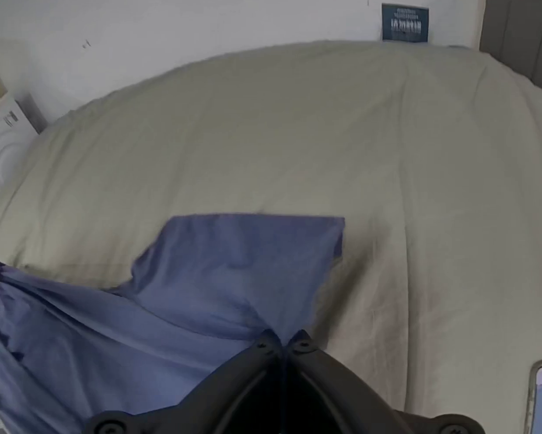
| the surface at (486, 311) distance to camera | 15.4 centimetres |
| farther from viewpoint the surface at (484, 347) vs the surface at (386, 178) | the surface at (386, 178) |
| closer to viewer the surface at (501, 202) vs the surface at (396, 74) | the surface at (501, 202) |
